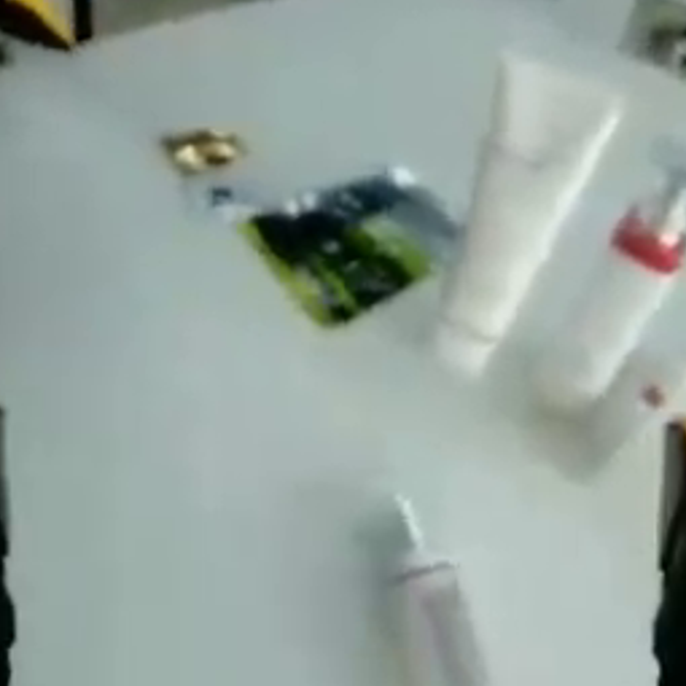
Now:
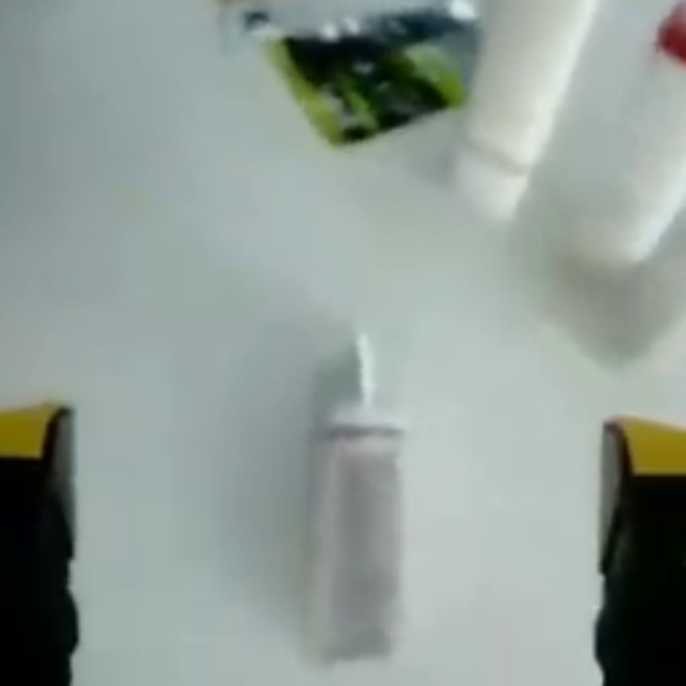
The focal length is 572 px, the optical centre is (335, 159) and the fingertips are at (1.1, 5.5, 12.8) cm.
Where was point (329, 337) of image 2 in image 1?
[366, 500]
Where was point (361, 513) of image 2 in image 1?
[443, 631]
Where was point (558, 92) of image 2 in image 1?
[526, 278]
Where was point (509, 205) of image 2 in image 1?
[479, 365]
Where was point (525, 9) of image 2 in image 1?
[505, 219]
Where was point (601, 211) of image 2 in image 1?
[559, 363]
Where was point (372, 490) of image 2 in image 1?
[446, 613]
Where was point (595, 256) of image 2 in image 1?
[556, 397]
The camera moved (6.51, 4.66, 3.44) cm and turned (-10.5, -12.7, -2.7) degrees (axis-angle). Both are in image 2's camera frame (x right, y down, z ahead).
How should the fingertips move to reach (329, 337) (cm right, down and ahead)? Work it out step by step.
Match in image 1: (366, 500)
Lens distortion: noticeable, but triangulation still works here
Without the rotation = (366, 500) rotated by (10.5, 12.7, 2.7) degrees = (476, 383)
Parallax in x = 476 - 329 = 147 px
Pixels from centre = 476 - 335 = 141 px
Depth = (focal length * move right - pixels from centre * move ahead) / parallax = (572 * 6.51 - 141 * 3.44) / 147 = (3723.72 - 485.04) / 147 = 3238.68 / 147 = 22.0 cm
Right of the camera ~ -0.2 cm
Down from the camera ~ 7.1 cm
From the fingertips = (right, down, depth) - fingertips = (-0.2, 7.1, 22.0) - (1.1, 5.5, 12.8) = (-1.3, 1.6, 9.2) cm
Between the fingers? no
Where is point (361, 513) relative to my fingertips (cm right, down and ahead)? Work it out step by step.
Match in image 1: (443, 631)
Lens distortion: too large to triangulate
Estimated depth ~ 15.3 cm
Right of the camera ~ 0.8 cm
Down from the camera ~ 11.0 cm
From the fingertips = (right, down, depth) - fingertips = (0.8, 11.0, 15.3) - (1.1, 5.5, 12.8) = (-0.3, 5.5, 2.5) cm
Between the fingers? no
